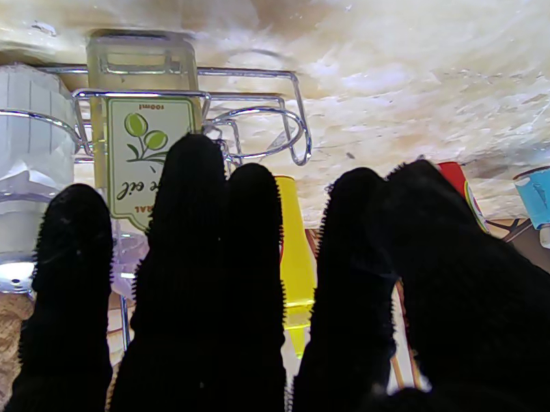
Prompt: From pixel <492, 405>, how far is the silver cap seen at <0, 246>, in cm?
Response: I get 14.9 centimeters.

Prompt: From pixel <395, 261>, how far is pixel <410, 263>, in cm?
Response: I get 0.4 centimeters.

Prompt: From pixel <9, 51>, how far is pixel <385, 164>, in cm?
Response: I get 30.8 centimeters.

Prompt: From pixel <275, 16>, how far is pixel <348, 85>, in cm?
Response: I get 7.6 centimeters.

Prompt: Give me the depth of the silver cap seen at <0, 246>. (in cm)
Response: About 12.7 centimeters from the camera.

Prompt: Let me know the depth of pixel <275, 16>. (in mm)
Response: 163 millimeters.

